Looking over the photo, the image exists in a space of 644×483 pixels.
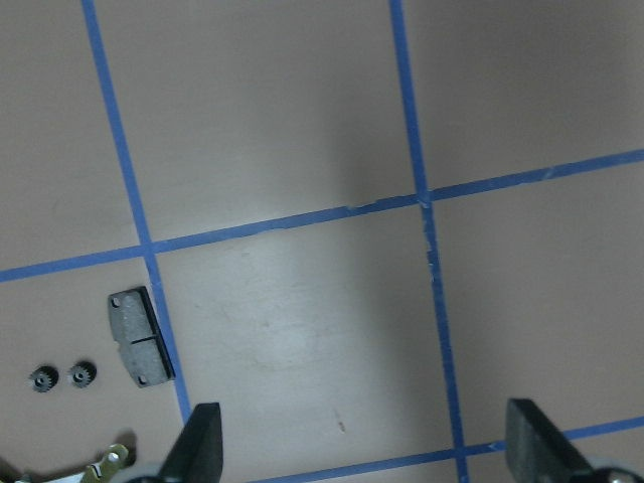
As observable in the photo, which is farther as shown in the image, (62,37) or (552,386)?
(552,386)

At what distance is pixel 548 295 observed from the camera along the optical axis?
40.6 cm

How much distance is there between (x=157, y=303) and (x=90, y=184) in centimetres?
11.7

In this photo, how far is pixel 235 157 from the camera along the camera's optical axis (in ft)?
1.283

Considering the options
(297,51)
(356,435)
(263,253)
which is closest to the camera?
(297,51)

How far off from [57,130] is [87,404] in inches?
9.71

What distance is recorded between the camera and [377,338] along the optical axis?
16.34 inches

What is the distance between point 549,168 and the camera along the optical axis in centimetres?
38.8

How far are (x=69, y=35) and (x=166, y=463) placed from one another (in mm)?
384

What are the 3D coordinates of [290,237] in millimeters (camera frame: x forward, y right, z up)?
(402, -30, 5)

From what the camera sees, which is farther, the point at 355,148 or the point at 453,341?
the point at 453,341

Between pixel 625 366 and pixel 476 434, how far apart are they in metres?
0.145

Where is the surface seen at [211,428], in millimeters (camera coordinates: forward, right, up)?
(132, -32, -52)

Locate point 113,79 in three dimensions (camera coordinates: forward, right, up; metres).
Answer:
(0.383, -0.174, 0.134)

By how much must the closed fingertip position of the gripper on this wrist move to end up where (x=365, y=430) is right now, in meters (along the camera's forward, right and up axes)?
(0.269, 0.025, -0.115)

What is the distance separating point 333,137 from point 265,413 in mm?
255

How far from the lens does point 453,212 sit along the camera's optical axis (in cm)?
39.5

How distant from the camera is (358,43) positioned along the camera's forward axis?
0.374 meters

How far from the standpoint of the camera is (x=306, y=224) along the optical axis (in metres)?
0.399

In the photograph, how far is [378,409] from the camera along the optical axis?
0.426 metres

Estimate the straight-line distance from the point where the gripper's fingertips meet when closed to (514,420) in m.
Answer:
0.049

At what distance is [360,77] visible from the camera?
379mm

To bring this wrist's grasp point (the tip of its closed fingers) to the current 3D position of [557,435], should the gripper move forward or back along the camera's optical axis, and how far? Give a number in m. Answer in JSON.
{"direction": "back", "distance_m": 0.039}

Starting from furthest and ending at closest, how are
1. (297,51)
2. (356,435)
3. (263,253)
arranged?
(356,435)
(263,253)
(297,51)

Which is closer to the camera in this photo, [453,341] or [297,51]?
[297,51]

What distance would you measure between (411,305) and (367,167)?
12.6 cm

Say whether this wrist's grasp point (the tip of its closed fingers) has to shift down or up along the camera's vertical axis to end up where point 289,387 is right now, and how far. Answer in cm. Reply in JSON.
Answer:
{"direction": "down", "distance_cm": 7.4}
